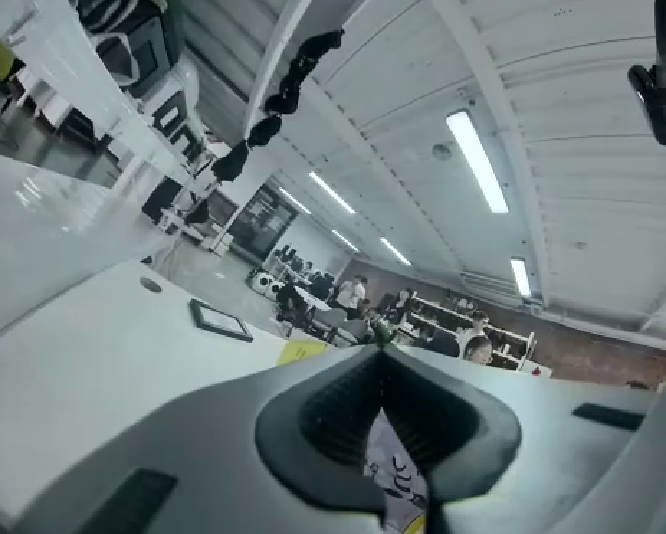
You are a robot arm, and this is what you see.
The 3D distance between the point at [553, 236] and the point at [511, 334] comes to 2.09 m.
From the lens, the point at [581, 220] is about 1.38 m away.
Looking through the camera, the point at [315, 220] is about 4.61 m away.
The z-distance from the camera to the point at [511, 334] is 3.09 m.
